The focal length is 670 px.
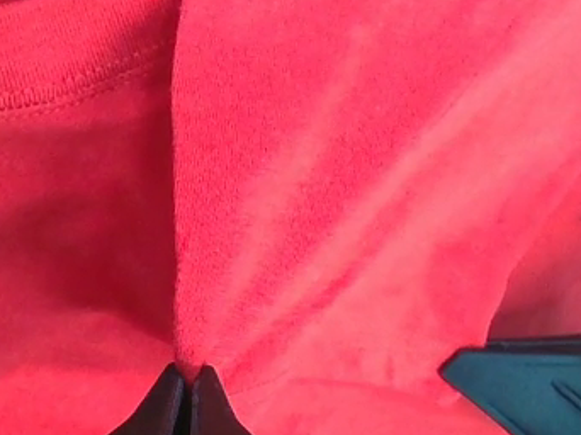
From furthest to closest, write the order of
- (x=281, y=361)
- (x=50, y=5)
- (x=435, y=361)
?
(x=435, y=361) → (x=281, y=361) → (x=50, y=5)

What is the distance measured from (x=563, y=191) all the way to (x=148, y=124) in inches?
6.42

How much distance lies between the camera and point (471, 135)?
0.713ft

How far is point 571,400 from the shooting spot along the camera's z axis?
0.229 m

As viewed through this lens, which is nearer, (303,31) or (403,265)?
(303,31)

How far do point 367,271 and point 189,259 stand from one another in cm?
6.9

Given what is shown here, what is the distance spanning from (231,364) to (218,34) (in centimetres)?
8.4

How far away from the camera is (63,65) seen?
0.153m

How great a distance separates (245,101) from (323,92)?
0.92 inches

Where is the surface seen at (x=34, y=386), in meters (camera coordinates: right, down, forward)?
(-0.073, 0.048, 0.180)

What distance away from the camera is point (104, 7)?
153mm

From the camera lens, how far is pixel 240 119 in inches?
6.59

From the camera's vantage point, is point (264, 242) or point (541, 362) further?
point (541, 362)

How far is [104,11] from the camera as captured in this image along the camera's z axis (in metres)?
0.153

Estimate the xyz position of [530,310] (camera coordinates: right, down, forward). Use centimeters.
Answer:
(10.0, 4.0, 28.8)

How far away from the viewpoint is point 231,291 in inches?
6.60

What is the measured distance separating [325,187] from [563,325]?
0.571ft

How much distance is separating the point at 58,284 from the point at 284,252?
61mm

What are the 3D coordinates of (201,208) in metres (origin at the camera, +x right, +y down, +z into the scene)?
(-0.022, -0.002, 0.162)

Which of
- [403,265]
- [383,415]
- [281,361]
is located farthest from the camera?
[383,415]

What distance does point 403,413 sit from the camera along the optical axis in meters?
0.272

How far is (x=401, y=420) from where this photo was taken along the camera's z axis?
274mm

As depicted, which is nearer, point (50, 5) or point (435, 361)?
point (50, 5)
